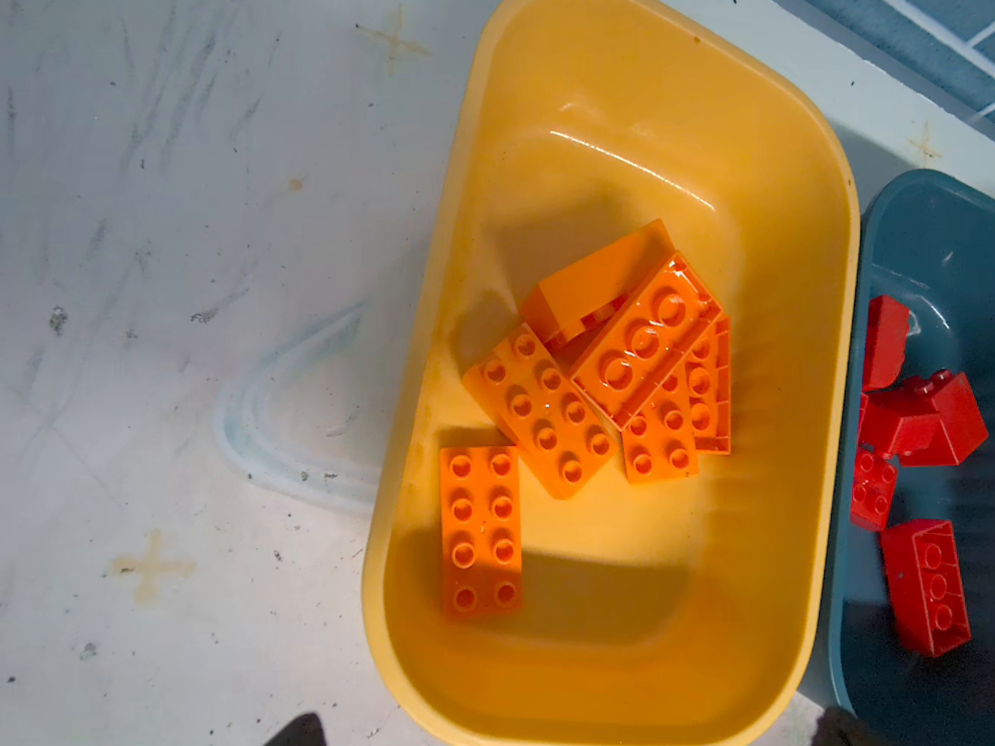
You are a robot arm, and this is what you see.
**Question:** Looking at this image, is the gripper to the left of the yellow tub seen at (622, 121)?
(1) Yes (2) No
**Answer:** 1

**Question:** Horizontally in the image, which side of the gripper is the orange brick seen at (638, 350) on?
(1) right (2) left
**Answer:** 1

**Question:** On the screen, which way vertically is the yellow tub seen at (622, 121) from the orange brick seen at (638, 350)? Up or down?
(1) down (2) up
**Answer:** 2

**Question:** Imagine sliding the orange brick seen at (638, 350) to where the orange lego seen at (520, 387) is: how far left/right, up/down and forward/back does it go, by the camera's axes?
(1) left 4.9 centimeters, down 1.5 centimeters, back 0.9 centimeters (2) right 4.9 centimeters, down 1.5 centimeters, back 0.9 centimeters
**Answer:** 1

